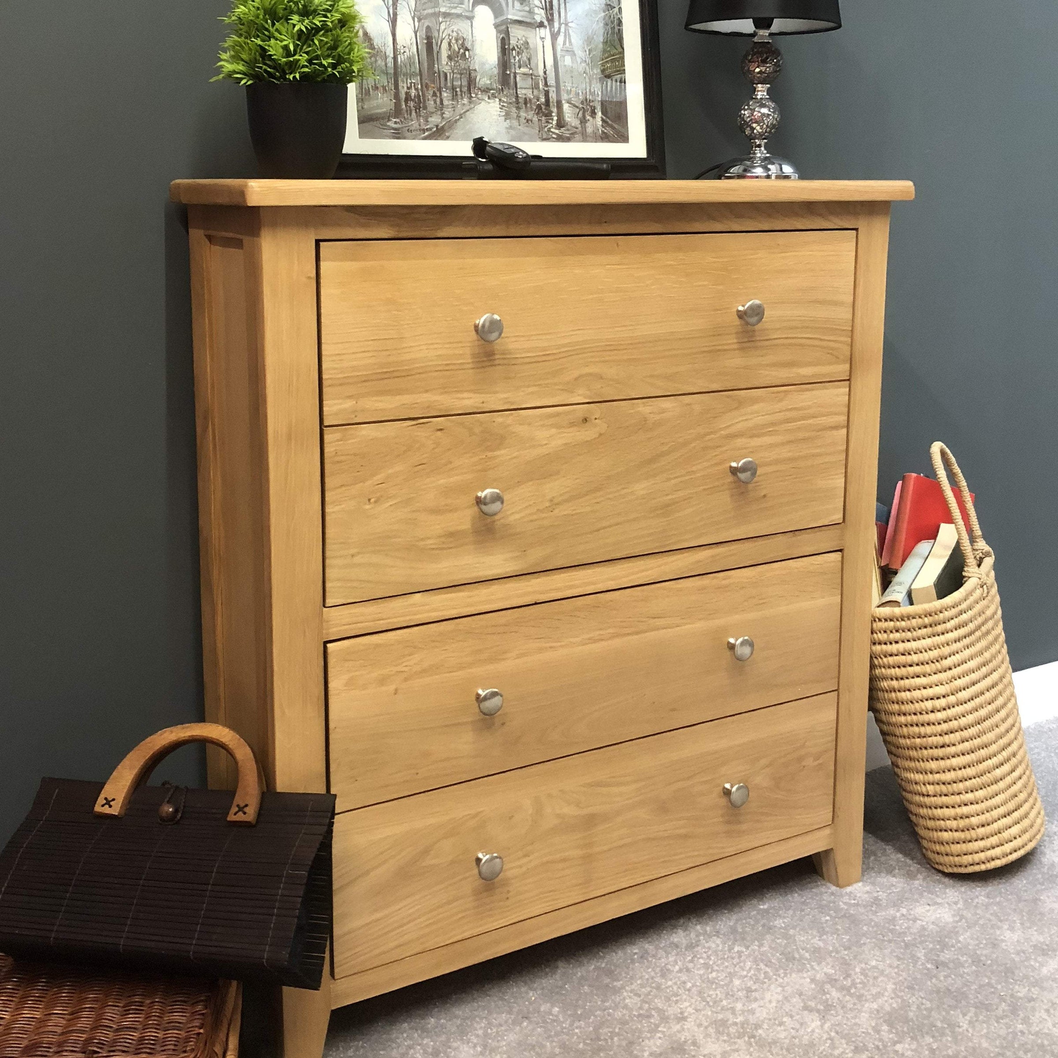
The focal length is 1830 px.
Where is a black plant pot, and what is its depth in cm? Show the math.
Pixel: (297, 127)
Opposite edges: (272, 82), (325, 179)
Span in pixels = √((325 − 272)² + (179 − 82)²) = 111 px
Actual span ≈ 13.3 cm
Depth = focal length × actual span ÷ span in pixels = 1830 × 13.3 ÷ 111 = 219.3 cm
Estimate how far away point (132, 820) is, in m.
2.16
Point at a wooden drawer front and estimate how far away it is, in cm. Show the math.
Pixel: (578, 320)
Opposite edges: (324, 332), (849, 303)
Span in pixels = √((849 − 324)² + (332 − 303)²) = 526 px
Actual span ≈ 65.3 cm
Depth = focal length × actual span ÷ span in pixels = 1830 × 65.3 ÷ 526 = 227.2 cm
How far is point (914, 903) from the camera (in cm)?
265.3
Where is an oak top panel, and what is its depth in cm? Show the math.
Pixel: (540, 191)
Opposite edges: (169, 191), (910, 191)
Span in pixels = 910 − 169 = 741 px
Actual span ≈ 88.9 cm
Depth = focal length × actual span ÷ span in pixels = 1830 × 88.9 ÷ 741 = 219.6 cm
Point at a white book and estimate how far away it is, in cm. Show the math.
Pixel: (907, 577)
Opposite edges: (889, 605), (928, 540)
Span in pixels = √((928 − 889)² + (605 − 540)²) = 76 px
Actual span ≈ 11.4 cm
Depth = focal length × actual span ÷ span in pixels = 1830 × 11.4 ÷ 76 = 274.5 cm
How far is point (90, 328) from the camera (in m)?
2.35
